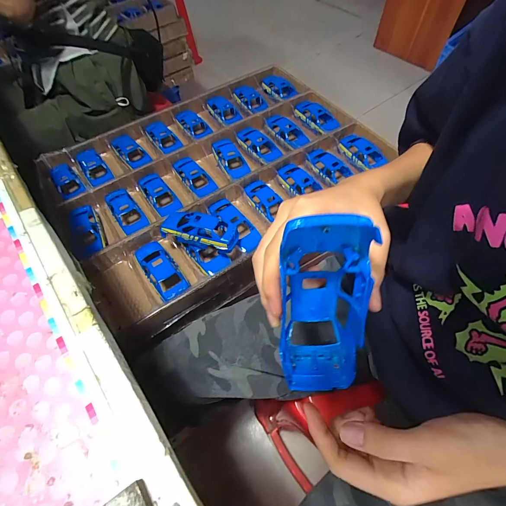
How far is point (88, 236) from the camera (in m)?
0.537
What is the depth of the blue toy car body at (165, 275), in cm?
49.7
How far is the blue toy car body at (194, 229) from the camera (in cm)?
50.0
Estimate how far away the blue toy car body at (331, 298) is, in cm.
20.1
